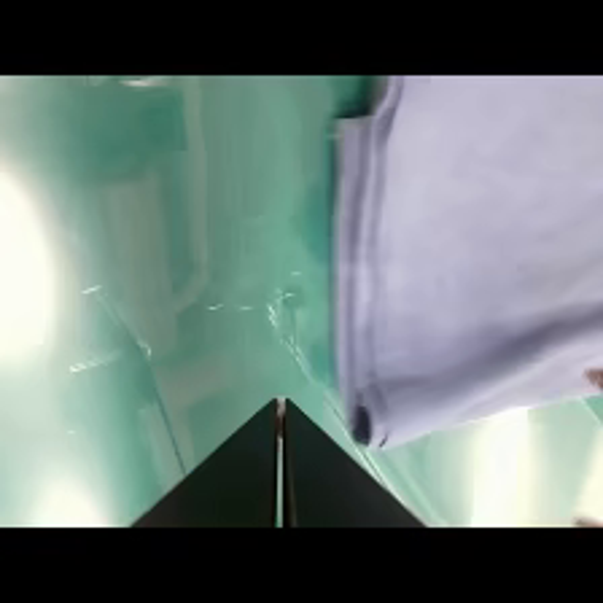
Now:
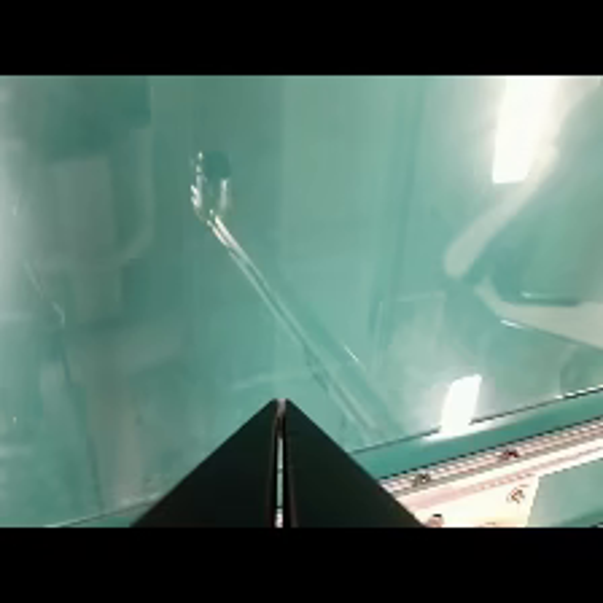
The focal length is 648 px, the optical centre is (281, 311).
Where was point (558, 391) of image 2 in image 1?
out of view
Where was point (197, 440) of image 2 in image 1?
out of view
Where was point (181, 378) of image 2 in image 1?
out of view
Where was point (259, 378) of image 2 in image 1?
out of view
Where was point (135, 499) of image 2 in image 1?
out of view
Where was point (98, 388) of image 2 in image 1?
out of view
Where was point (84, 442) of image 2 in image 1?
out of view
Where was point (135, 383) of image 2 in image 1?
out of view
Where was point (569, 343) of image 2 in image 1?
out of view
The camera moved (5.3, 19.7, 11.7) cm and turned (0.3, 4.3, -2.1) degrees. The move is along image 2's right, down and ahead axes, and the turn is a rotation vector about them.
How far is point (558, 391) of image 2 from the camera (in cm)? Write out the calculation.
Same point in image 1: out of view, so can't triangulate
Estimated depth ~ 43.9 cm
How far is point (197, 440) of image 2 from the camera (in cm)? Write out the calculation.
Same point in image 1: out of view, so can't triangulate
Estimated depth ~ 35.1 cm
